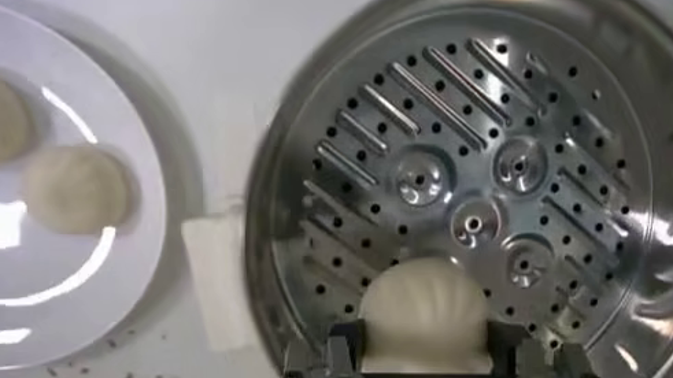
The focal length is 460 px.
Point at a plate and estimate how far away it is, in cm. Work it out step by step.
Position in the image: (54, 286)
Opposite edges: (63, 39), (63, 356)
Size in pixels = 356 − 39 = 317 px
True size ≈ 28.5 cm
Distance = focal length × true size / size in pixels = 460 × 28.5 / 317 = 41.4 cm
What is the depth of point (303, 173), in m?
0.31
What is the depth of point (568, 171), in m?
0.34
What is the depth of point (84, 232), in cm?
41.0
